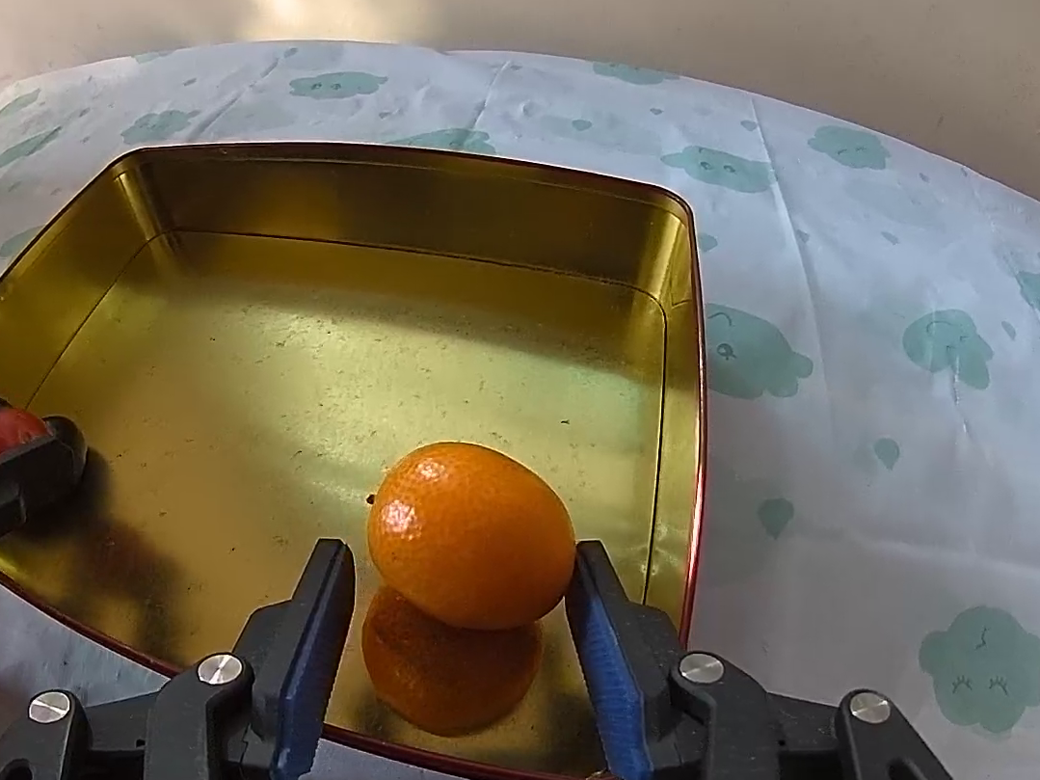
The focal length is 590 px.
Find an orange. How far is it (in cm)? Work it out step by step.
Position in the image: (469, 534)
Edges: (380, 485), (565, 591)
Size in pixels = √((565 - 380)² + (591 - 485)²) = 213 px
Physical size ≈ 4.0 cm
Depth = focal length × physical size / size in pixels = 590 × 4.0 / 213 = 11.1 cm
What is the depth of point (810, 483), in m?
0.167
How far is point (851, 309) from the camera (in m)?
0.213
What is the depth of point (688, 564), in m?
0.106
